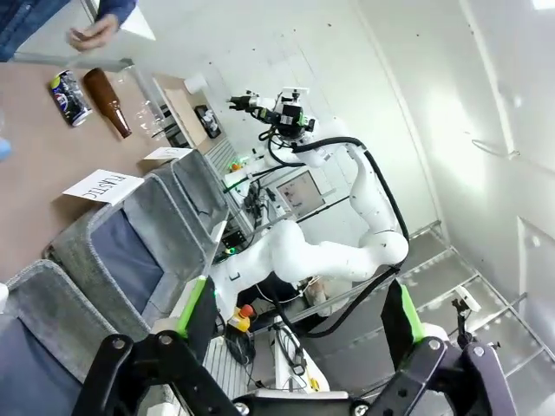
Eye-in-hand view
**what is distance of the point at (290, 382) to the camera
A rough figure will do.**
3 feet

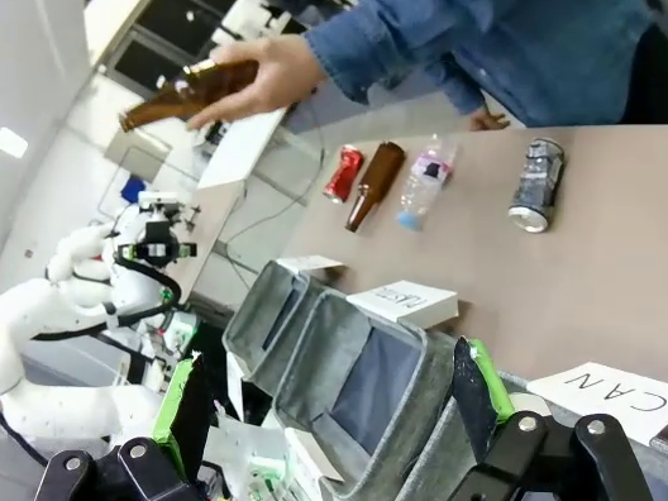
**what is distance of the point at (5, 18) to the camera
A rough figure will do.**
7 feet

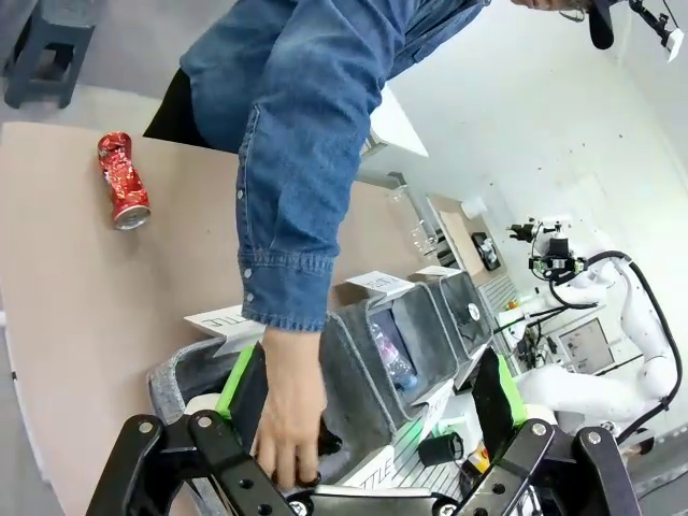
**what is distance of the point at (544, 180) to the camera
A rough figure will do.**
11 feet

